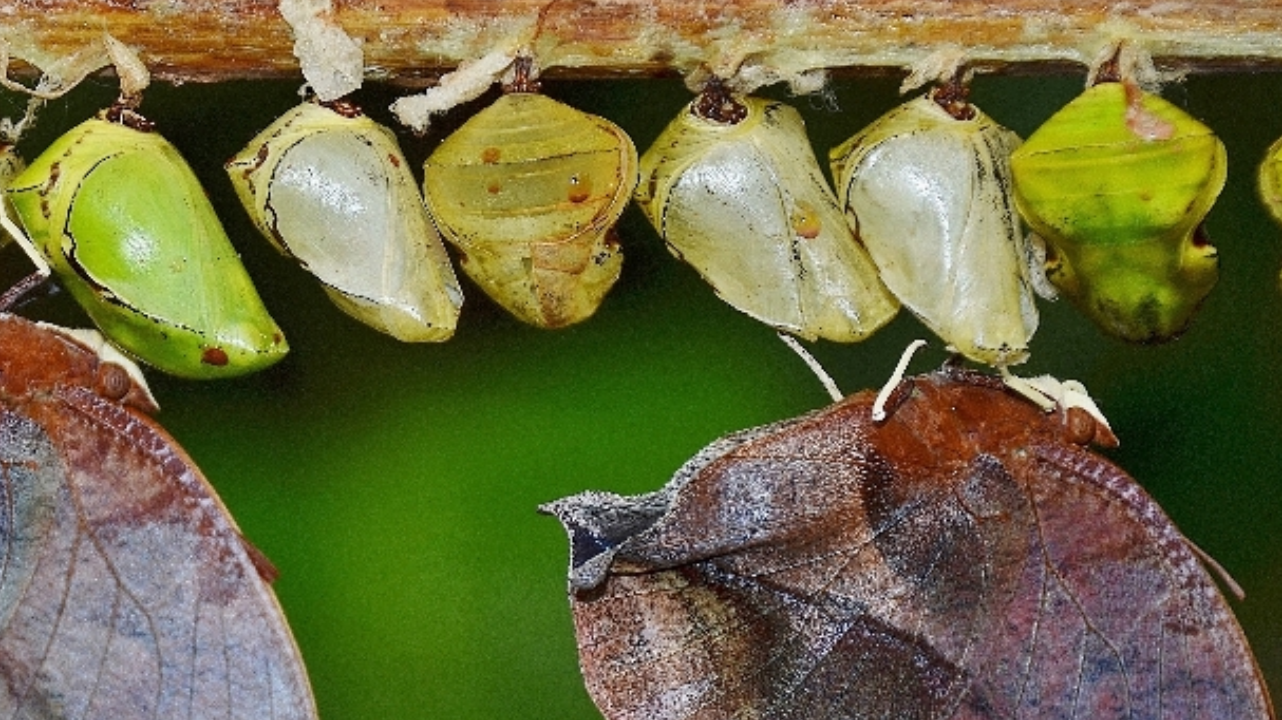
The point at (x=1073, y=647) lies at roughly 6.4in from the camera.
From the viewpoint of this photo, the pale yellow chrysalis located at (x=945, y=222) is 6.2in away.
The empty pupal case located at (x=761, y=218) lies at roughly 6.2in from the camera.
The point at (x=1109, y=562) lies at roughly 6.3in from the camera.
